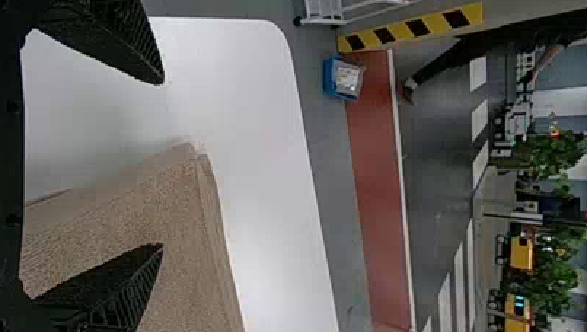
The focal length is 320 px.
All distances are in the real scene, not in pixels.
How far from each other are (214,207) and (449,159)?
15.457ft

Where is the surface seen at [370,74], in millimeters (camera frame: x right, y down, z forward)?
(589, -698, 2416)

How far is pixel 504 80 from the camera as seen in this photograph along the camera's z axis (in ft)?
29.14

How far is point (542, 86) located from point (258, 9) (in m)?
12.79

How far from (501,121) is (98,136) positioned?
958.8cm

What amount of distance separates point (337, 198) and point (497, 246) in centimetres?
808.6

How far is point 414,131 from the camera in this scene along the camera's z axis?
322.8cm

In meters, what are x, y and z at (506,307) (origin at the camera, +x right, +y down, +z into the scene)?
(4.466, 2.988, 6.663)

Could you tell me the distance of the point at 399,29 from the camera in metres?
1.77

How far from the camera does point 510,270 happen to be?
813.3cm

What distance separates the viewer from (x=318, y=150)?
1.87 m

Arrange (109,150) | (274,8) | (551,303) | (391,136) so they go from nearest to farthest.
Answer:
(109,150), (274,8), (391,136), (551,303)

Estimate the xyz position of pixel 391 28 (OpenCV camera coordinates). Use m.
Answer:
(0.553, -0.782, 1.784)

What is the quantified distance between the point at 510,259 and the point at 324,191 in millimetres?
8669

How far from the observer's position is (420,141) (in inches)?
132.90

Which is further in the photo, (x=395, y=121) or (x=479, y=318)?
(x=479, y=318)

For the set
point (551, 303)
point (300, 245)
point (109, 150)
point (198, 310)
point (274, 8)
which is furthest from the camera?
point (551, 303)

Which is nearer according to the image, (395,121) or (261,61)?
(261,61)

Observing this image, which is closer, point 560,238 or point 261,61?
point 261,61

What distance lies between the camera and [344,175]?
6.959 ft

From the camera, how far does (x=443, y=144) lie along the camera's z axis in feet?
13.70

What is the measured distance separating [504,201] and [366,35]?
26.188 ft

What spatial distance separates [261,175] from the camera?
34.7cm
